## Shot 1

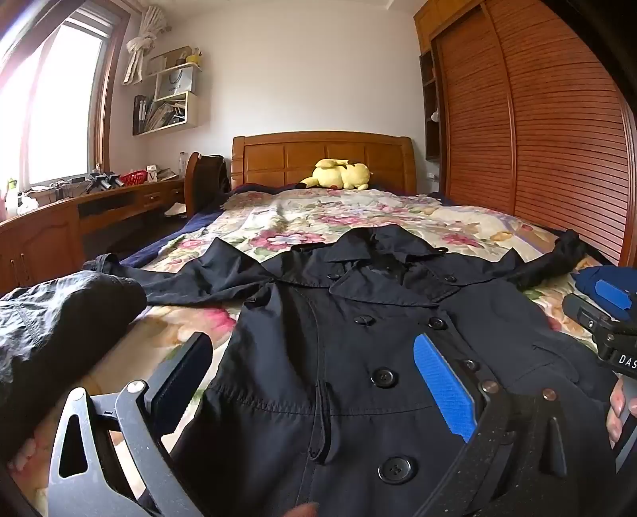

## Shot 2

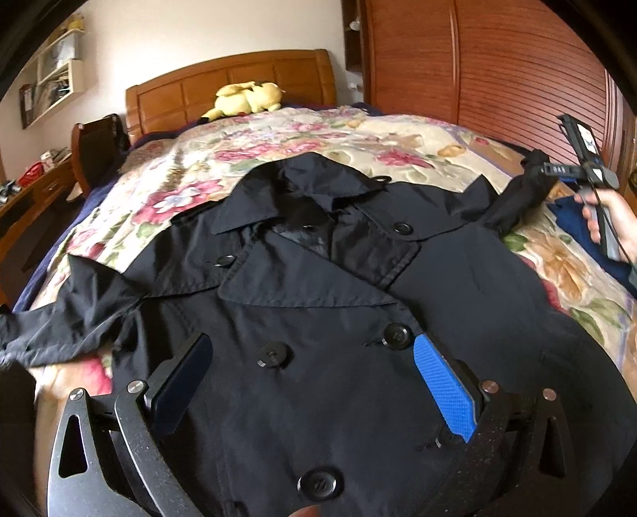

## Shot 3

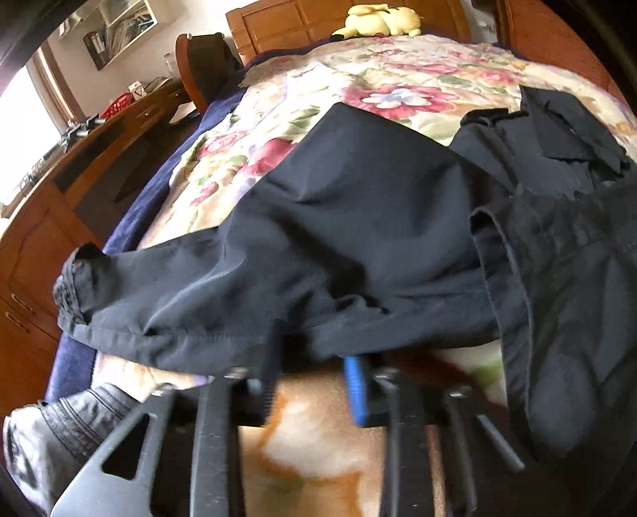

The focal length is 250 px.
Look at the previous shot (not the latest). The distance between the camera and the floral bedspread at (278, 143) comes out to 29 in.
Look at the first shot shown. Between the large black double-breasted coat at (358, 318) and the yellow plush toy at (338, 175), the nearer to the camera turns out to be the large black double-breasted coat.
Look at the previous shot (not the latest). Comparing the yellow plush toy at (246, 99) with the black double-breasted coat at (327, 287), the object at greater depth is the yellow plush toy.
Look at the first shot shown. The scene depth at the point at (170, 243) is 26 in.
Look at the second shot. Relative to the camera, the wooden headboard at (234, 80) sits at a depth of 46 in.
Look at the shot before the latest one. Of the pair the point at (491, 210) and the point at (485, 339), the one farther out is the point at (491, 210).
